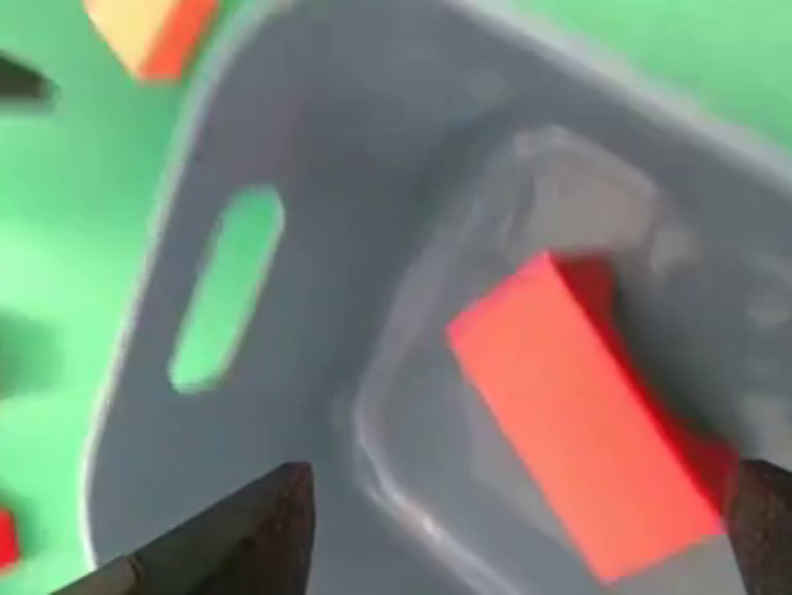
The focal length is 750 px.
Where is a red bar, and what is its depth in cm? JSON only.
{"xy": [593, 417], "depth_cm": 14.4}
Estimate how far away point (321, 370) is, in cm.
19.3
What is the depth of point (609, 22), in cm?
16.3
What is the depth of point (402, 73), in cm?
13.5
